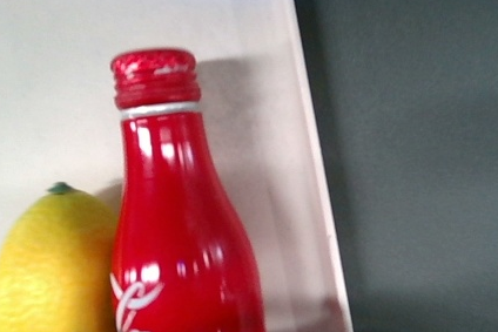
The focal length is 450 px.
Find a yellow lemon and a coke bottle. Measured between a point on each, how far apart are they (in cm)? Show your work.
Yellow lemon: pixel (48, 275), depth ≈ 15.2 cm
Coke bottle: pixel (183, 263), depth ≈ 14.2 cm
Offset in the image plane ≈ 4.8 cm
Depth offset = 15.2 - 14.2 = 1.0 cm
Total distance = √(offset in the image plane² + depth offset²) = √(4.8² + 1.0²) = 4.9 cm
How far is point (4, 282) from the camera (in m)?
0.15
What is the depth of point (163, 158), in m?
0.14
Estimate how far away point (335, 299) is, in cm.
18.7
